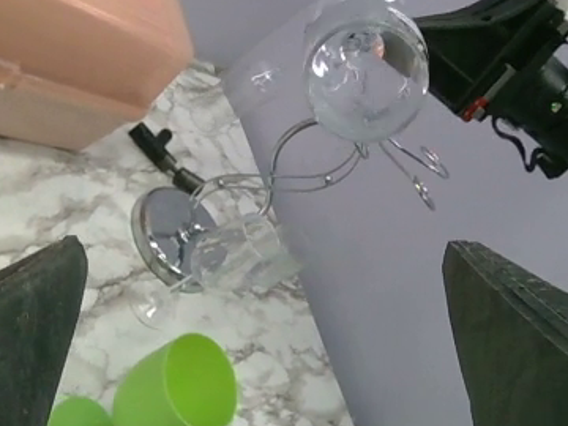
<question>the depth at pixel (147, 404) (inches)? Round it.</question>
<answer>20 inches</answer>
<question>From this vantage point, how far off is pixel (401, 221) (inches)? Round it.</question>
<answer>38 inches</answer>
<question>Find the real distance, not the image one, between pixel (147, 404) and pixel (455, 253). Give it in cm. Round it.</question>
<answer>41 centimetres</answer>
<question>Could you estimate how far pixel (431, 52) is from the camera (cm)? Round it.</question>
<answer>42 centimetres</answer>
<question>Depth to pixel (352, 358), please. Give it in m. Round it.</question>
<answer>0.99 metres</answer>
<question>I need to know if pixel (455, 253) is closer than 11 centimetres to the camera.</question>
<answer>no</answer>
